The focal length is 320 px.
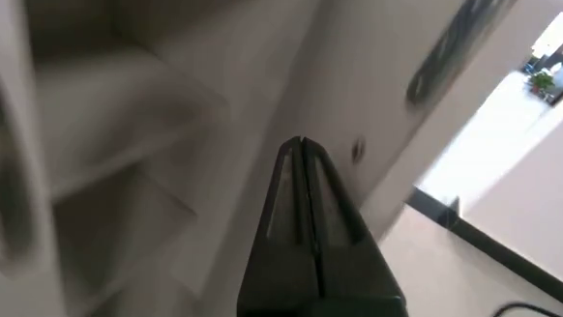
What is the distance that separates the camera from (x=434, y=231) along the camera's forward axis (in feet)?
4.659

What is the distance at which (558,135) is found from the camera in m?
1.075

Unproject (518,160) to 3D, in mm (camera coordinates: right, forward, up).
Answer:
(869, 1159, -9)

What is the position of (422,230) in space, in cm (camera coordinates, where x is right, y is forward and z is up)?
(61.9, 139.1, -31.8)

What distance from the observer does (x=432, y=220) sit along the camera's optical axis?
1.479 m

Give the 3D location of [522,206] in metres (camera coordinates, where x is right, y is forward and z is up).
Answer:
(0.923, 1.209, -0.184)

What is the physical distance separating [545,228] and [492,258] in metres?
0.241

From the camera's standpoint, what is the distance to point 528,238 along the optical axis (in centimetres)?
123.2

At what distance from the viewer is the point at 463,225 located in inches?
54.13

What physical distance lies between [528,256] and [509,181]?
12.87 inches

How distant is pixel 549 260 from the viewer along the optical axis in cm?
120.7

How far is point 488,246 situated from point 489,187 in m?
0.274

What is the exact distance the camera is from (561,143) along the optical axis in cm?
107.1

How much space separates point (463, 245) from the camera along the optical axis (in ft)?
4.521

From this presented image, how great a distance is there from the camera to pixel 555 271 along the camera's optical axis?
3.927 ft
